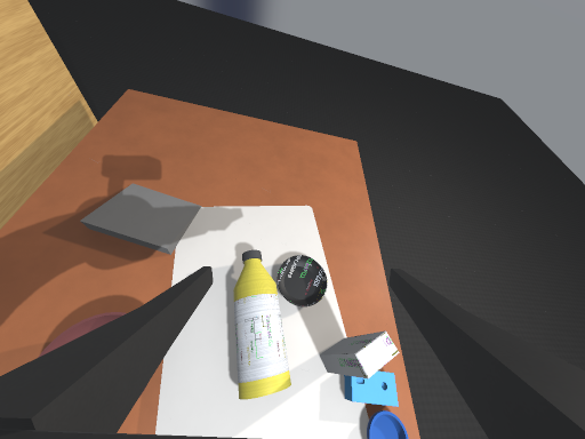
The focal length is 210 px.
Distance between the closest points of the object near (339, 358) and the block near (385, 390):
0.7 centimeters
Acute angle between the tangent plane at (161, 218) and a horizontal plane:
13 degrees
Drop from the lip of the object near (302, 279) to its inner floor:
1.8 centimeters
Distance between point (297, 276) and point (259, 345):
13.5 centimeters
